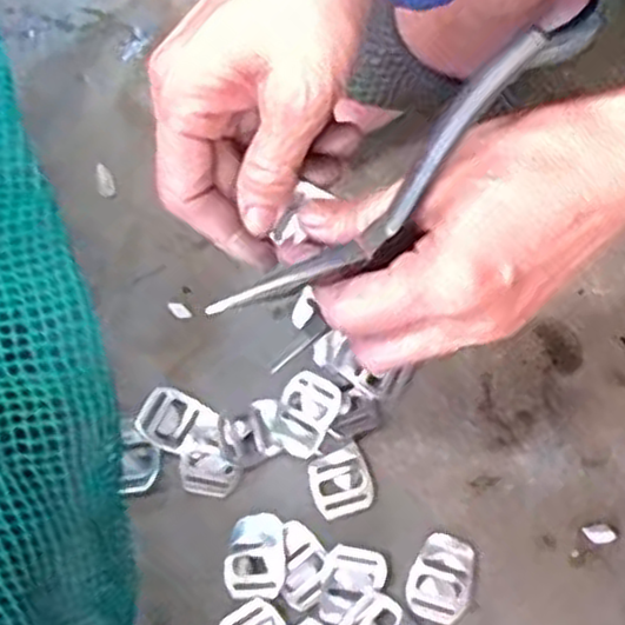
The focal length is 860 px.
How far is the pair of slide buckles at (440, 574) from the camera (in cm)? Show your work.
Endpoints: (459, 538), (426, 621)
True span ~ 4.3 cm
Span in pixels = sqrt((459 - 426)**2 + (621 - 538)**2) = 89 px
Distance from the camera = focal length * true span / span in pixels = 860 * 4.3 / 89 = 41.6 cm
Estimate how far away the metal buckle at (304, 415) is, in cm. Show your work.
Endpoints: (326, 378), (286, 451)
True span ~ 4.1 cm
Span in pixels = sqrt((326 - 286)**2 + (451 - 378)**2) = 83 px
Distance from the camera = focal length * true span / span in pixels = 860 * 4.1 / 83 = 42.5 cm
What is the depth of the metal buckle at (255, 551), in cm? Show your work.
Endpoints: (263, 512), (263, 599)
True span ~ 4.1 cm
Span in pixels = 599 - 512 = 87 px
Distance from the camera = focal length * true span / span in pixels = 860 * 4.1 / 87 = 40.5 cm
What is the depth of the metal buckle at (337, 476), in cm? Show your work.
Endpoints: (330, 451), (354, 514)
True span ~ 3.3 cm
Span in pixels = sqrt((354 - 330)**2 + (514 - 451)**2) = 67 px
Distance from the camera = focal length * true span / span in pixels = 860 * 3.3 / 67 = 42.4 cm
